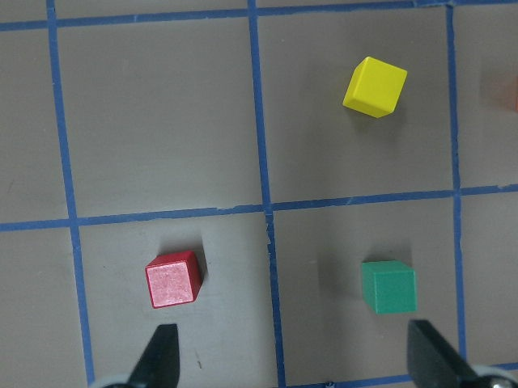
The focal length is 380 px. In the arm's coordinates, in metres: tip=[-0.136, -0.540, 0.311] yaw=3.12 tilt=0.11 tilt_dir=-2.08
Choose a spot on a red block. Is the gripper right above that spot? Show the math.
Red block: at (173, 276)
Where the gripper would land: (260, 237)
Gap right in the image ≈ -0.099 m
Gap up in the image ≈ -0.034 m
Image right, in the arm's axes = (cos(yaw), sin(yaw)) = (cos(3.12), sin(3.12)) = (-1.000, 0.022)
Image up, in the arm's axes = (-sin(yaw), cos(yaw)) = (-0.022, -1.000)
Move = gap right · image right + gap up · image up = -0.099 · (-1.000, 0.022) + (-0.034) · (-0.022, -1.000) = (0.100, 0.032) m
Target = tip + move = (-0.136, -0.540) + (0.100, 0.032) = (-0.036, -0.508) m
Length of the move = √(0.100² + 0.032²) = 0.105 m
Lined up (within 0.02 m)? 0.105 ≥ 0.02, so no
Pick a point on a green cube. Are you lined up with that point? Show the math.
Green cube: at (389, 280)
Where the gripper would land: (260, 237)
Gap right in the image ≈ 0.145 m
Gap up in the image ≈ -0.048 m
Image right, in the arm's axes = (cos(yaw), sin(yaw)) = (cos(3.12), sin(3.12)) = (-1.000, 0.022)
Image up, in the arm's axes = (-sin(yaw), cos(yaw)) = (-0.022, -1.000)
Move = gap right · image right + gap up · image up = 0.145 · (-1.000, 0.022) + (-0.048) · (-0.022, -1.000) = (-0.144, 0.051) m
Target = tip + move = (-0.136, -0.540) + (-0.144, 0.051) = (-0.280, -0.489) m
Length of the move = √((-0.144)² + 0.051²) = 0.153 m
Lined up (within 0.02 m)? 0.153 ≥ 0.02, so no
